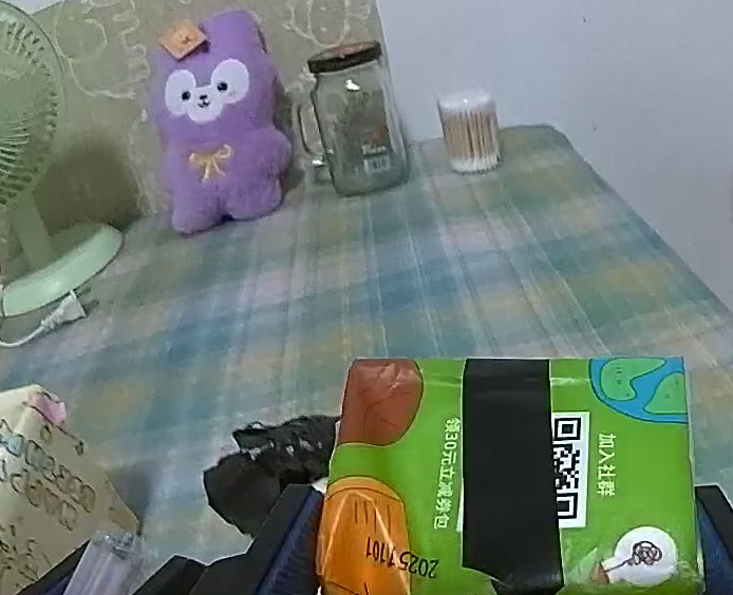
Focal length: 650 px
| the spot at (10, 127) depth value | 21 inches. |
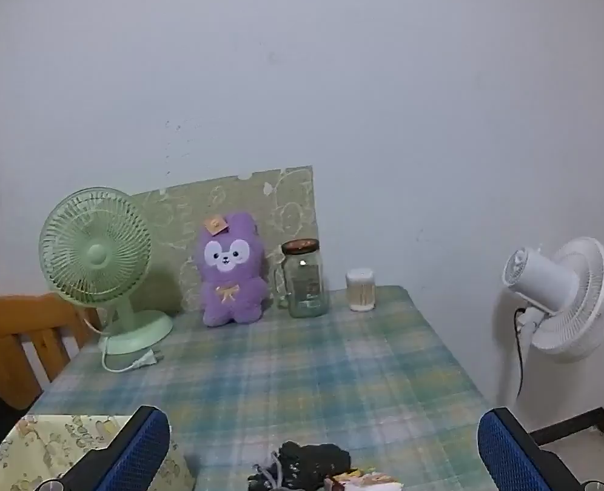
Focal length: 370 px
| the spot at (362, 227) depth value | 32 inches. |
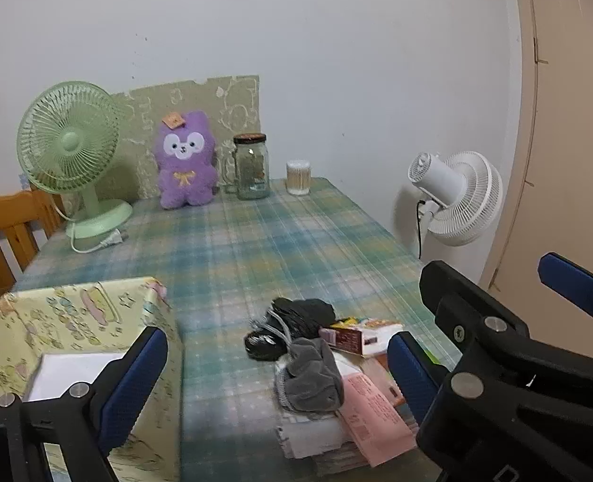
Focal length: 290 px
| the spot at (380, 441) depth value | 6 inches. |
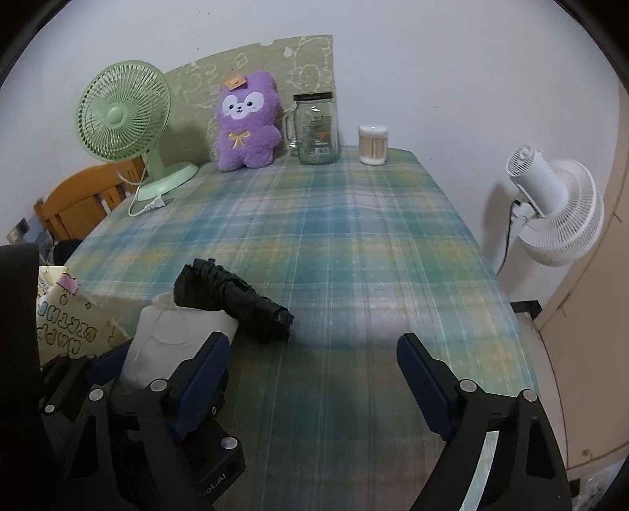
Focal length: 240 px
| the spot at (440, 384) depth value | 3 inches. |
